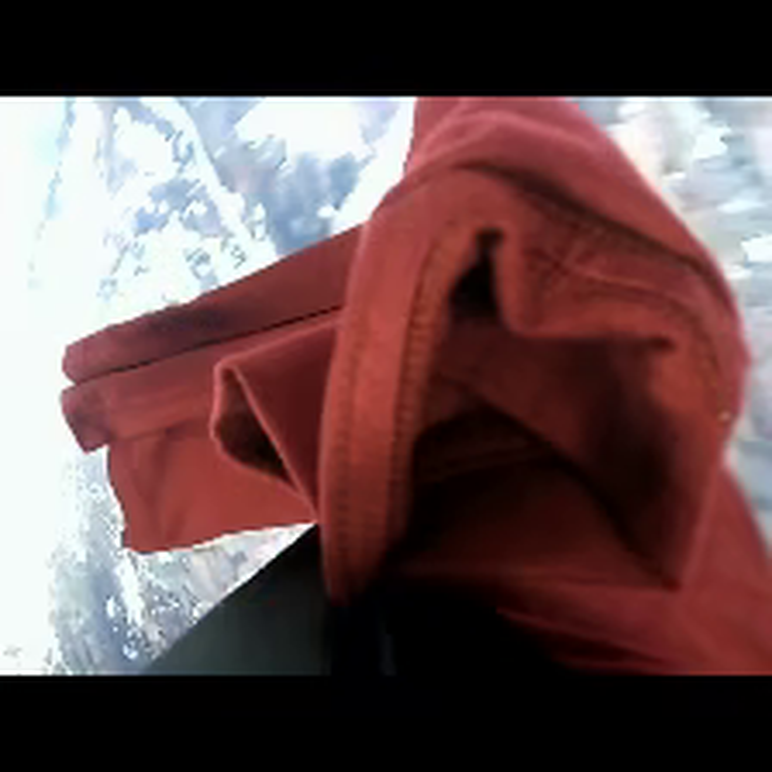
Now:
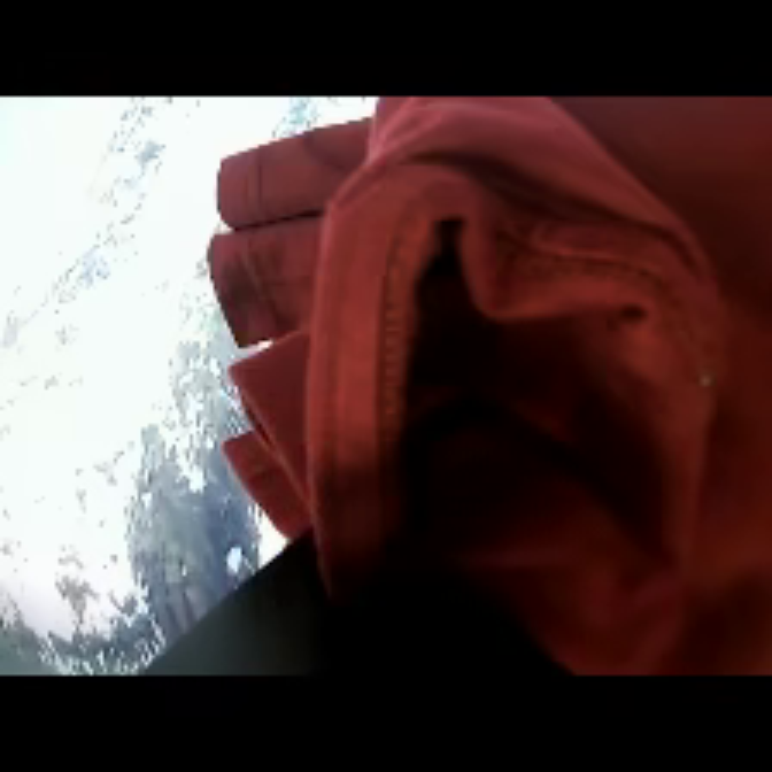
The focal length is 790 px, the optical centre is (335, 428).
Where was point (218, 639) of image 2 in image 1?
on the gripper
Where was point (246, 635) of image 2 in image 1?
on the gripper
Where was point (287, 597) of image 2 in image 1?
on the gripper
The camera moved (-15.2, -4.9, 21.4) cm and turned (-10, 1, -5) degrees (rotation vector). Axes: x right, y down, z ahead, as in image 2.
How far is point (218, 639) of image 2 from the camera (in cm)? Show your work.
Same point in image 1: it moves with the camera, so can't triangulate
Depth ≈ 11.0 cm
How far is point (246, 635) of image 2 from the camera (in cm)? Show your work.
Same point in image 1: it moves with the camera, so can't triangulate
Depth ≈ 11.0 cm
